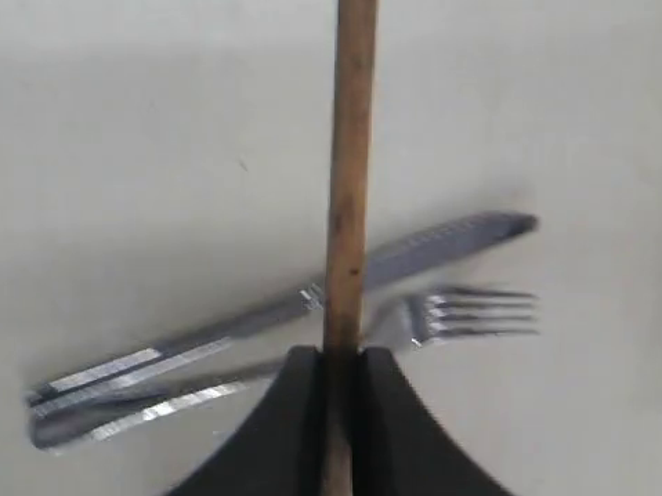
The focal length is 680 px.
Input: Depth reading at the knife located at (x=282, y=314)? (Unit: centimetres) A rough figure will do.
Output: 28 cm
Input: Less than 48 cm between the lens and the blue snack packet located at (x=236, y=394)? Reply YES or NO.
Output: not found
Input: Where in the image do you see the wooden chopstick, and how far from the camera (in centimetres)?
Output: (x=353, y=130), 11 cm
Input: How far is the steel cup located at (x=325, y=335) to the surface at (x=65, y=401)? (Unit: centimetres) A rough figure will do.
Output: not in the image
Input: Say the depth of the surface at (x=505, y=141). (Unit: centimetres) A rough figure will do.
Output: 28 cm
